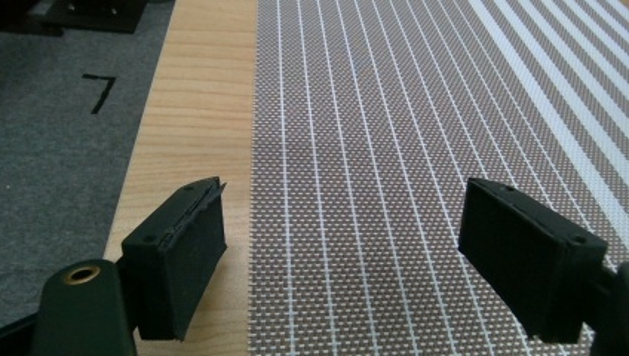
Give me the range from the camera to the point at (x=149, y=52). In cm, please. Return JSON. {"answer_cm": 108.6}
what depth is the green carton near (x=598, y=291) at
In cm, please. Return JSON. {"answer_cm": null}
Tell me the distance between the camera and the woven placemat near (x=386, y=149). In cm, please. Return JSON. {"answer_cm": 14.2}
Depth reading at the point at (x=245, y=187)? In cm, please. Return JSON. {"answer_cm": 12.2}
